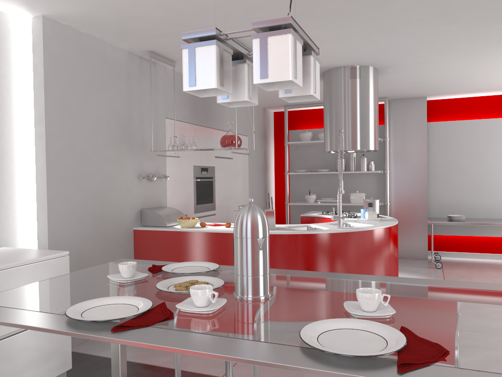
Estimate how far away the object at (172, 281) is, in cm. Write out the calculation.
Opposite edges: (156, 284), (224, 284)
Physical size ≈ 21.4 cm
Size in the image = 224 - 156 = 68 px
Focal length ≈ 430 px
Distance from the camera = focal length · physical size / size in the image = 430 · 21.4 / 68 = 135.3 cm
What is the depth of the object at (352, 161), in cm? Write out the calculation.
Opposite edges: (352, 152), (352, 171)
Physical size ≈ 31.4 cm
Size in the image = 171 - 152 = 19 px
Distance from the camera = focal length · physical size / size in the image = 430 · 31.4 / 19 = 710.6 cm
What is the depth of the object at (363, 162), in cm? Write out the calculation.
Opposite edges: (363, 153), (363, 171)
Physical size ≈ 28.2 cm
Size in the image = 171 - 153 = 18 px
Distance from the camera = focal length · physical size / size in the image = 430 · 28.2 / 18 = 673.7 cm
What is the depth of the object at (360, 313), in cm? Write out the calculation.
Opposite edges: (344, 308), (395, 312)
Physical size ≈ 12.9 cm
Size in the image = √((395 - 344)² + (312 - 308)²) = 51 px
Distance from the camera = focal length · physical size / size in the image = 430 · 12.9 / 51 = 108.8 cm
